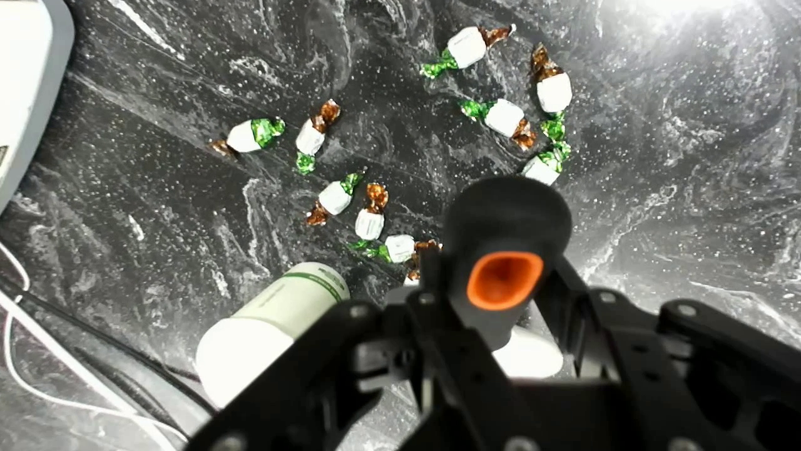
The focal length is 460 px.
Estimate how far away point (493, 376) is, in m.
0.09
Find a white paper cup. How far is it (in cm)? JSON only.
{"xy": [243, 343], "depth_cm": 28.9}
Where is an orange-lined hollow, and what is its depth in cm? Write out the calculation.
Pixel: (507, 271)
Edges: (469, 280), (537, 280)
Size in the image = 537 - 469 = 68 px
Physical size: about 2.3 cm
Distance = focal length * physical size / size in the image = 460 * 2.3 / 68 = 15.6 cm
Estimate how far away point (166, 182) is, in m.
0.39
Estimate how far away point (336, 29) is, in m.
0.32
